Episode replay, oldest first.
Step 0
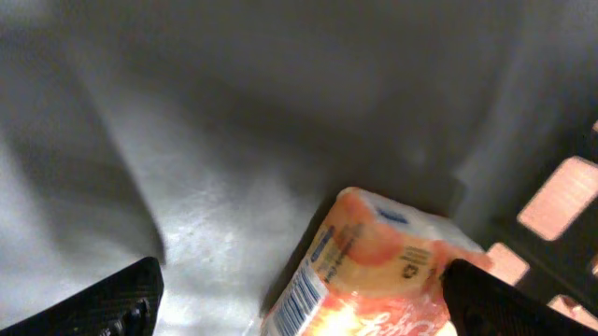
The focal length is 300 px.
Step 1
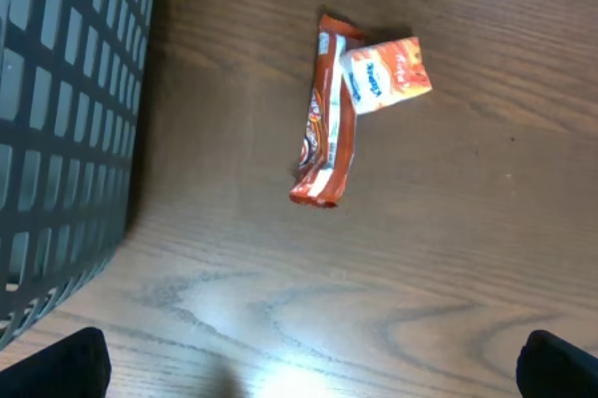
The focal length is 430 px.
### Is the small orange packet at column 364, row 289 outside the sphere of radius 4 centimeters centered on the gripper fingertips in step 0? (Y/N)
N

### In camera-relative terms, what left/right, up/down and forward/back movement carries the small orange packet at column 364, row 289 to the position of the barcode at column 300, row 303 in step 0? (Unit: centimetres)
1.8 left / 0.9 down / 1.3 forward

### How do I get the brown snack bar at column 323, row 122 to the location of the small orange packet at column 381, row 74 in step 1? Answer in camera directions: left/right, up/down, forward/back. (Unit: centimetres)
4.8 right / 3.6 up / 1.7 back

